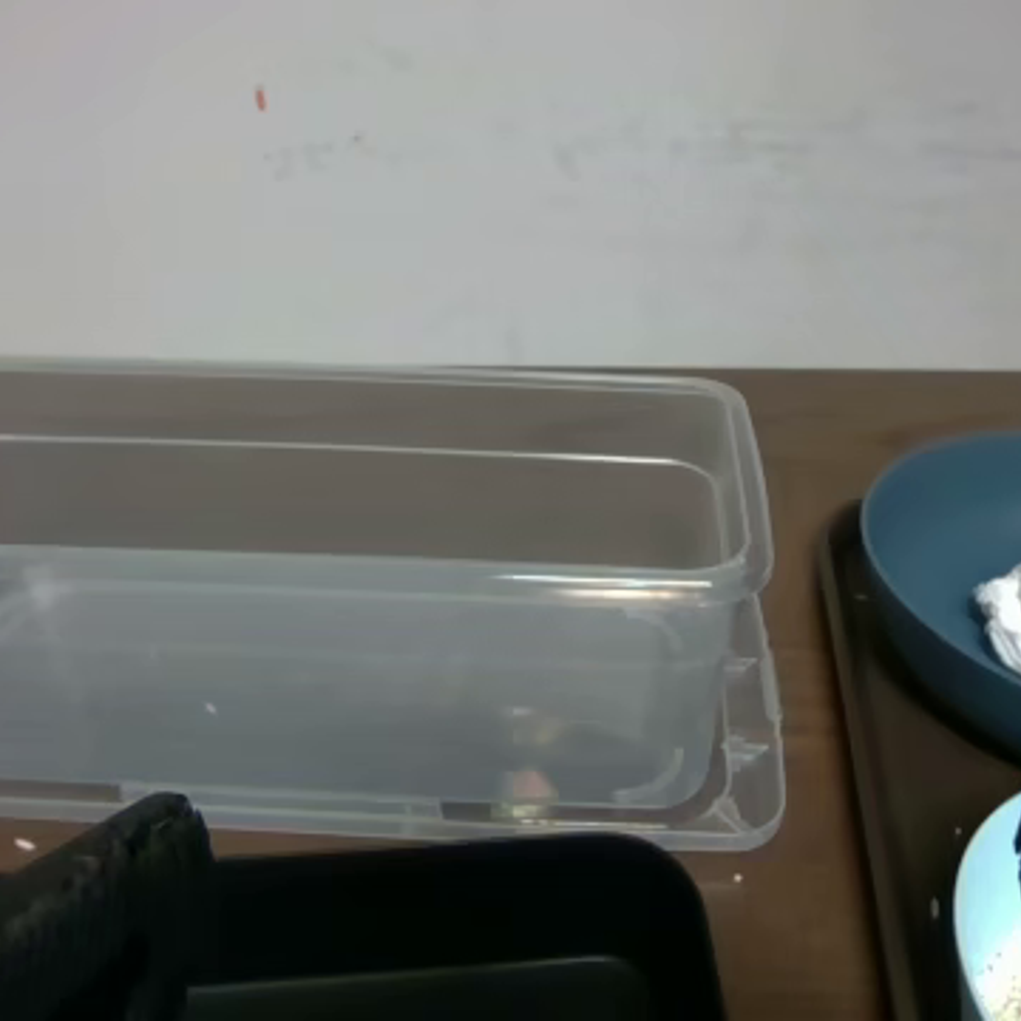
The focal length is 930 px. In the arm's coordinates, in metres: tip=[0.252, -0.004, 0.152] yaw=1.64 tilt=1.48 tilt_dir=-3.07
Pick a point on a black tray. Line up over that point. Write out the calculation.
Black tray: pixel (406, 923)
Where the gripper would land: below the picture
Gap right in the picture ≈ -0.051 m
Gap up in the picture ≈ 0.092 m
Picture right, in the arm's axes = (cos(yaw), sin(yaw)) = (cos(1.64), sin(1.64)) = (-0.069, 0.998)
Picture up, in the arm's axes = (-sin(yaw), cos(yaw)) = (-0.998, -0.069)
Move = gap right × picture right + gap up × picture up = -0.051 × (-0.069, 0.998) + 0.092 × (-0.998, -0.069) = (-0.088, -0.057) m
Target = tip + move = (0.252, -0.004) + (-0.088, -0.057) = (0.164, -0.061) m
Distance to move = √((-0.088)² + (-0.057)²) = 0.105 m
Lined up before moving (within 0.02 m)? 0.105 ≥ 0.02, so no
